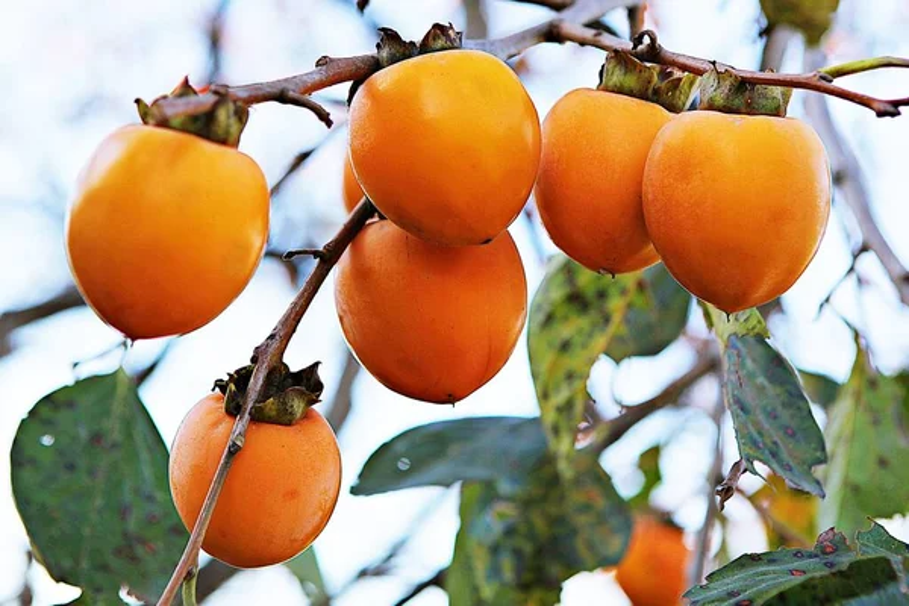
Camera distance of the persimmon seen at <165, 229>? Reply in plain English.
It's roughly 58.6cm from the lens.

What's the z-distance of the surface at <108, 259> from the camera? Reply in plain English.
The surface at <108, 259> sits about 58.8cm away.

For the surface at <734, 355> and the fruit stem seen at <258, 384>, whose distance to the camera is larger? Reply in plain English.
The surface at <734, 355>, I'd say.

